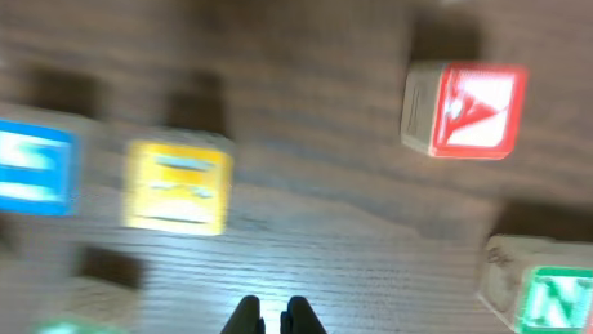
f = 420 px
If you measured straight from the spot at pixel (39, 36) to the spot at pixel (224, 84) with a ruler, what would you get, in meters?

0.072 meters

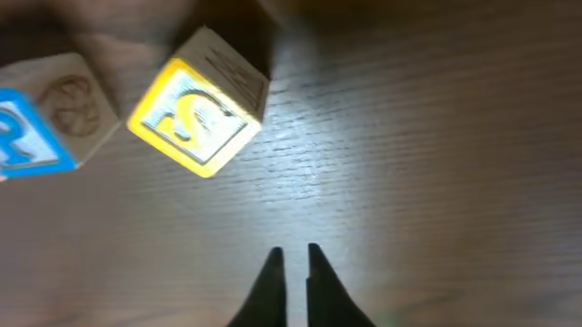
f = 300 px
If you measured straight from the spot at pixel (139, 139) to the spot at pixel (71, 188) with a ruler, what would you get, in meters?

0.053 meters

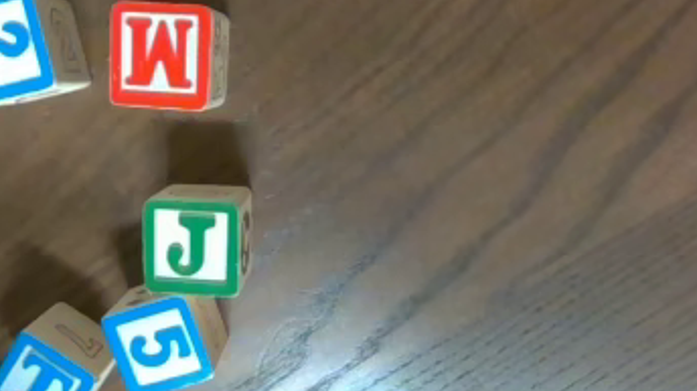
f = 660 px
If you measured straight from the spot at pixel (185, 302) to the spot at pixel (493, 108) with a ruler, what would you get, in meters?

0.119 meters

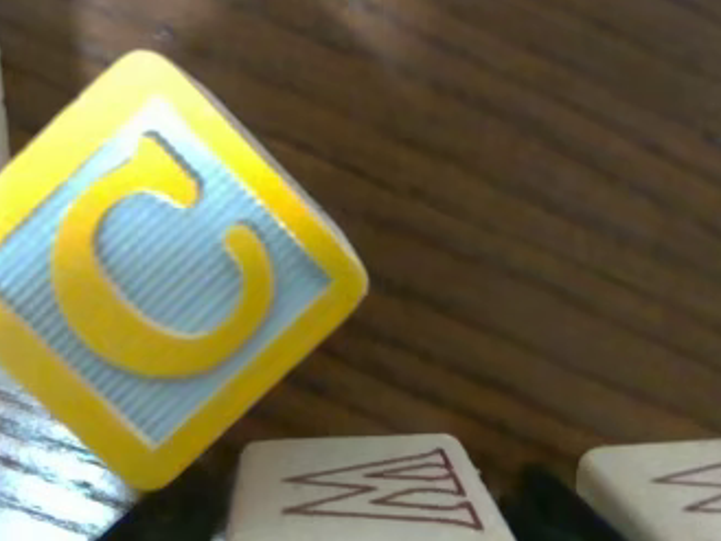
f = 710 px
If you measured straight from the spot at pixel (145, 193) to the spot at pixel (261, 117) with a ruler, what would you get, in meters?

0.033 meters

